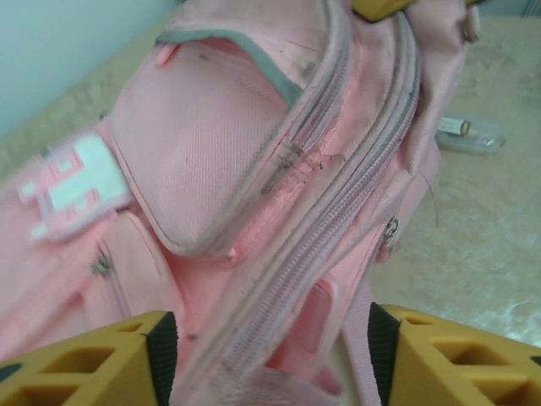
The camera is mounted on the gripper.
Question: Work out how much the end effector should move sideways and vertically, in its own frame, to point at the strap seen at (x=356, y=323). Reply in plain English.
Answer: Move 6.4 cm right and 12.2 cm down.

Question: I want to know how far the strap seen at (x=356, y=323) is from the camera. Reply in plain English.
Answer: I'd say 25.2 cm.

